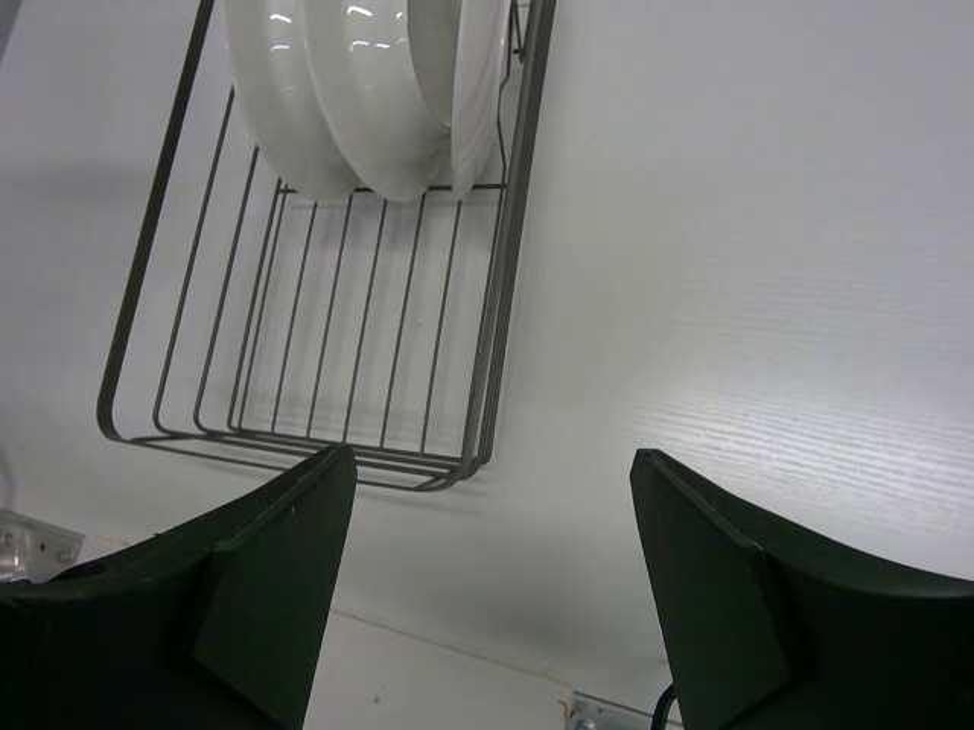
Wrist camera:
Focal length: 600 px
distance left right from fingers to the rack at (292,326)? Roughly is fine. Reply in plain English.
Just about 15 cm to the left.
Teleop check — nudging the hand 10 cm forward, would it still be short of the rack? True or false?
true
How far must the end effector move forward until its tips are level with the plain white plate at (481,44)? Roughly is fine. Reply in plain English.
25 cm along the approach axis.
